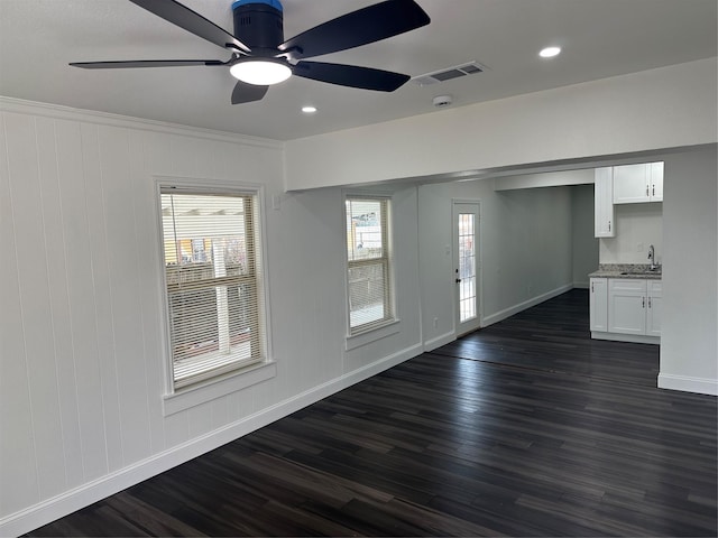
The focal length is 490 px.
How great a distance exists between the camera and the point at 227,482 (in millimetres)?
3312

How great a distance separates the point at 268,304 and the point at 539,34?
9.77 feet

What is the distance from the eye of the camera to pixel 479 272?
24.5ft

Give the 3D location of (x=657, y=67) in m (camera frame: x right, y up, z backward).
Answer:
(1.63, 1.10, -2.65)

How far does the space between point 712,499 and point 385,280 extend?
3583mm

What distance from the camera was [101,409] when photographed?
3.17 metres

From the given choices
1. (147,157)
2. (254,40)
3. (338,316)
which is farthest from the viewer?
(338,316)

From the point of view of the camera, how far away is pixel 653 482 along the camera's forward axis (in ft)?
9.98

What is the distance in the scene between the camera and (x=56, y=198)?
297cm

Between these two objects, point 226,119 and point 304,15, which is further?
point 226,119

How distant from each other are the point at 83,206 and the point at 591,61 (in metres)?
3.08

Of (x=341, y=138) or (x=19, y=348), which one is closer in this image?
(x=19, y=348)

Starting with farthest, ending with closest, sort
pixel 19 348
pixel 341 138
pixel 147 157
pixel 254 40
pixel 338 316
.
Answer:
pixel 338 316 > pixel 341 138 > pixel 147 157 > pixel 19 348 > pixel 254 40

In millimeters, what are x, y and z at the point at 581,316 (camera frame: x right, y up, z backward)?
(3758, -805, -8195)

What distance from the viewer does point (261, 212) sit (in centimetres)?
419

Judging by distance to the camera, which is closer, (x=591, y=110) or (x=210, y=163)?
(x=591, y=110)

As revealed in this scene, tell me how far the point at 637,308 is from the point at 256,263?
16.2ft

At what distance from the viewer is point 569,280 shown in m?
11.1

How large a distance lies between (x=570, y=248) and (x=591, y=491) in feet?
29.6

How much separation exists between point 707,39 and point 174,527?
376 cm

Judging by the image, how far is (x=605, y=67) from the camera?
2615 mm

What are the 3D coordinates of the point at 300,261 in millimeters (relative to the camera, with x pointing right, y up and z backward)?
(-556, 69, -4586)

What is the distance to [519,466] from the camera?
10.9ft
